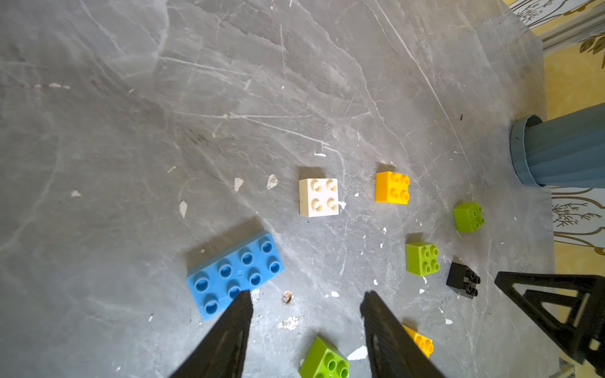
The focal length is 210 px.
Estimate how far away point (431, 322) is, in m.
0.271
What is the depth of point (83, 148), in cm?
13.5
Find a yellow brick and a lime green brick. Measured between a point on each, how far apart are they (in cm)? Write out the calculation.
Yellow brick: pixel (391, 183), depth ≈ 22.9 cm
Lime green brick: pixel (421, 251), depth ≈ 24.3 cm
Offset across the image ≈ 8.4 cm
Depth offset = 24.3 - 22.9 = 1.4 cm
Total distance = √(offset across the image² + depth offset²) = √(8.4² + 1.4²) = 8.5 cm
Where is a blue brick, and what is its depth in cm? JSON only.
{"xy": [249, 264], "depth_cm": 15.3}
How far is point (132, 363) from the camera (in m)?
0.139
